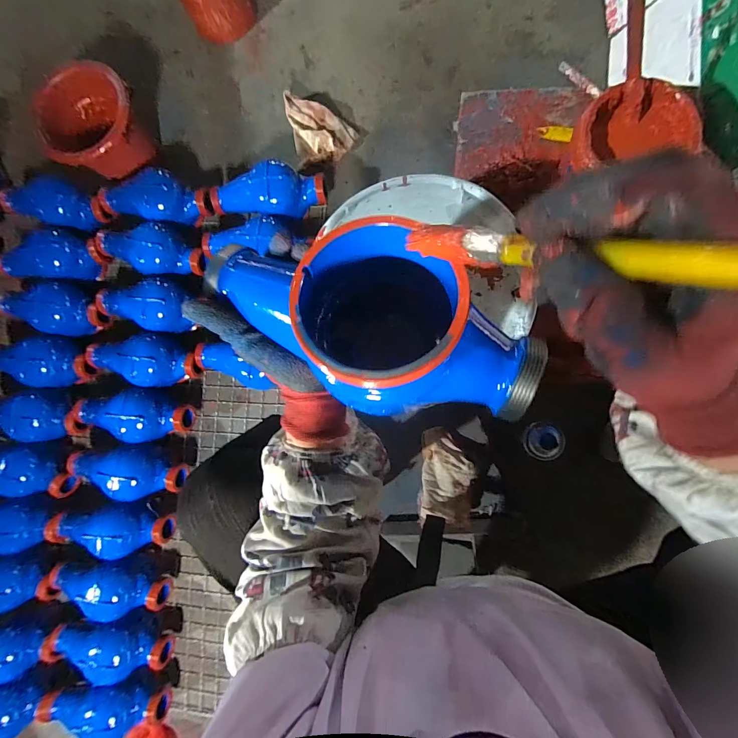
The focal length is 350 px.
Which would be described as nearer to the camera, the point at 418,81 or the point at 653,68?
the point at 653,68

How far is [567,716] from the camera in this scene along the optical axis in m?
0.20

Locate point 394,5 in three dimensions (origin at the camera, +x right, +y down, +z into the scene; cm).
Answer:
(6.0, -84.2, 80.8)

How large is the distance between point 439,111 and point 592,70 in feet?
1.08

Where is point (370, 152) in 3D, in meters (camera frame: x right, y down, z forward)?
(0.004, -0.499, 0.804)

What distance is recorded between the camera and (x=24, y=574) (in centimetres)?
79.7

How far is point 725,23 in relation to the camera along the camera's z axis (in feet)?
1.79

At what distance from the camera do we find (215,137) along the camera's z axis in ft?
2.83

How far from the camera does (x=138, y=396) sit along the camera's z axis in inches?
29.03

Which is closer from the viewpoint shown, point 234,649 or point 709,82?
point 234,649

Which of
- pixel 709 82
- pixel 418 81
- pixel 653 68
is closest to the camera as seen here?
pixel 709 82

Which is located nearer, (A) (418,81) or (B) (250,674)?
(B) (250,674)

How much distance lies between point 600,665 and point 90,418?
97.7 cm

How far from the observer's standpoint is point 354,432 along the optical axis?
365mm

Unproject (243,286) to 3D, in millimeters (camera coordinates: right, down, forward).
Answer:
(-94, -62, 262)

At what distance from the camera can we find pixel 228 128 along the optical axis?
33.90 inches

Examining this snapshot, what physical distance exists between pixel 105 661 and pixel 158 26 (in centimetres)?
148.3

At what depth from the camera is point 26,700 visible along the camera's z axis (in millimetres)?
740

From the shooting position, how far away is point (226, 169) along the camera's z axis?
84.2cm

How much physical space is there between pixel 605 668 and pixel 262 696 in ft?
0.73

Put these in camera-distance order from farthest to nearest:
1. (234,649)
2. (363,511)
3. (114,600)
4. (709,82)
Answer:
(114,600) > (709,82) > (363,511) > (234,649)

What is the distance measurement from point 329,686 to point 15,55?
1830 millimetres

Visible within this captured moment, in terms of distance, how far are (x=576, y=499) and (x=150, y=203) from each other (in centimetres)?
107.3
